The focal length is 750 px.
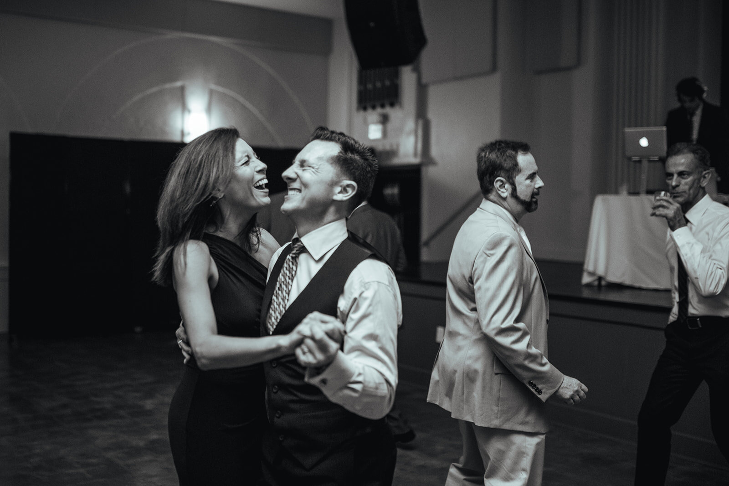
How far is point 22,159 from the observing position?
7988mm

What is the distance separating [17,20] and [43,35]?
306 millimetres

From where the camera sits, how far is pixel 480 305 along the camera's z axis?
2.38 meters

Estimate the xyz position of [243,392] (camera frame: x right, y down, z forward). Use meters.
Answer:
(-0.30, 0.37, 1.87)

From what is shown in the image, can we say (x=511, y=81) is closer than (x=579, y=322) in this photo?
No

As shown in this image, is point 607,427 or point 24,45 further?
point 24,45

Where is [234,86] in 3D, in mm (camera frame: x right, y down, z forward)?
(-1734, -2091, 10016)

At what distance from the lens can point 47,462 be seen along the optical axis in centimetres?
403

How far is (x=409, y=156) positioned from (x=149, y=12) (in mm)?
3715

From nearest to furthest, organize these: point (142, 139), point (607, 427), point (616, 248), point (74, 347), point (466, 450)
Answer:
point (466, 450) → point (607, 427) → point (616, 248) → point (74, 347) → point (142, 139)

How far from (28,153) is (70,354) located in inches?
91.7

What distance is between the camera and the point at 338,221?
1.78 m

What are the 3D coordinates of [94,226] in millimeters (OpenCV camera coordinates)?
(-2997, -182, 8312)

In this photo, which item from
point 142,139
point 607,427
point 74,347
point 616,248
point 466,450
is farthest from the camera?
point 142,139

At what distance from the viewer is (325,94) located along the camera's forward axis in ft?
35.8

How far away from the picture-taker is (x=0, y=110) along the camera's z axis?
845cm

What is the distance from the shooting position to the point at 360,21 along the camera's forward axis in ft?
22.4

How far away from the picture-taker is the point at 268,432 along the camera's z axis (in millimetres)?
1835

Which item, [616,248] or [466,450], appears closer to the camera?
[466,450]

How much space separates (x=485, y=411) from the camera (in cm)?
240

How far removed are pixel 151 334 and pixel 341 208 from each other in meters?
7.17

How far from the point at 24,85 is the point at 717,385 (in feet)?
26.5

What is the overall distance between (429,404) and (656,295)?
70.0 inches
